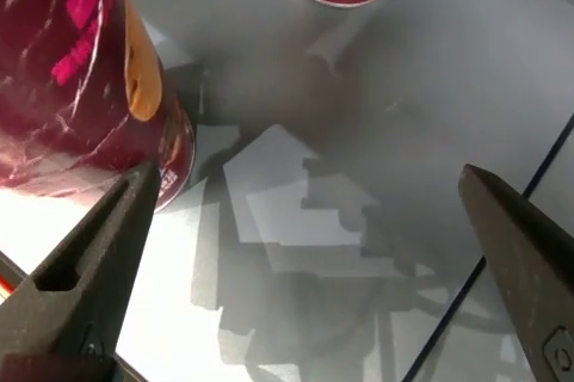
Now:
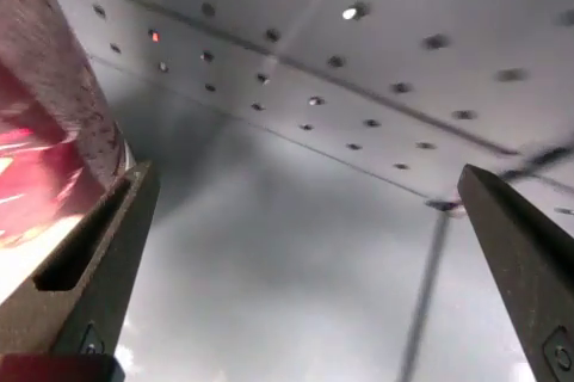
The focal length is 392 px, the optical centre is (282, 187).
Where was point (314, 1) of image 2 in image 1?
out of view
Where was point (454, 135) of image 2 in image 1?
out of view
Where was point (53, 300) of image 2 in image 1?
on the gripper
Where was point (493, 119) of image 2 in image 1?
out of view
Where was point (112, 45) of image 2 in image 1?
out of view
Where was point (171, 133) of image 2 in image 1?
out of view
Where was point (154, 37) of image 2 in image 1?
out of view
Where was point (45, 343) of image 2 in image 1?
on the gripper
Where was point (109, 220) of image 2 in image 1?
on the gripper
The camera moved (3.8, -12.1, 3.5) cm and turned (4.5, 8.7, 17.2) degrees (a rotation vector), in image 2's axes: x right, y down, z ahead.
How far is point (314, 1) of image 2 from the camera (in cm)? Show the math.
Match in image 1: out of view, so can't triangulate
Depth by eye ~ 11.4 cm
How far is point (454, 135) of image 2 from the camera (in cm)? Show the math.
Match in image 1: out of view, so can't triangulate
Depth by eye ~ 14.5 cm
